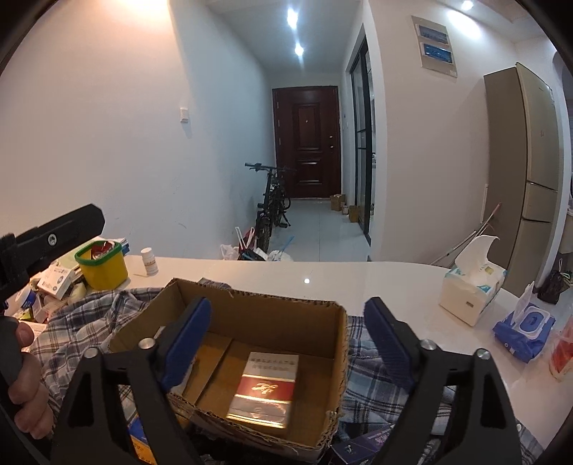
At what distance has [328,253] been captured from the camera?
2124 millimetres

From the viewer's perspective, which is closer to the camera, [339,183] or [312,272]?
[312,272]

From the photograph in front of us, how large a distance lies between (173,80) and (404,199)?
5.463ft

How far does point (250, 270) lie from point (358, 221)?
2.619 m

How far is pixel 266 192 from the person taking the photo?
227.6 centimetres

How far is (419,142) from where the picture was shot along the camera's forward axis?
1.172 meters

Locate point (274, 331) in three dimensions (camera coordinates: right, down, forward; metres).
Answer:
(-0.012, 0.102, 0.228)

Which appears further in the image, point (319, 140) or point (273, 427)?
point (319, 140)

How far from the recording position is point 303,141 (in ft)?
12.186

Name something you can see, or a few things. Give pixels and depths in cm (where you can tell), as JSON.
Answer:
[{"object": "blue wipes pack", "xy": [525, 329]}, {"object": "tissue pack", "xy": [471, 283], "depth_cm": 24.6}, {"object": "open cardboard box", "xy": [272, 315], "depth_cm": 21.7}]

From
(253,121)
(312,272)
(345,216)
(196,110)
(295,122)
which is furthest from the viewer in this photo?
(295,122)

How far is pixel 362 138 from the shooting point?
2303 millimetres

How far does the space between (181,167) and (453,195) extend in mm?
1858

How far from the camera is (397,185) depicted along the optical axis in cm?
131.5

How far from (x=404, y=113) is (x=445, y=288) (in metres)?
1.326

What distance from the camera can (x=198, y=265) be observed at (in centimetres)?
48.8

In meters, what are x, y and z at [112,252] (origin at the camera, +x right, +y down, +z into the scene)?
(-0.379, 0.029, 0.373)

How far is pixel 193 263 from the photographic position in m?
0.502
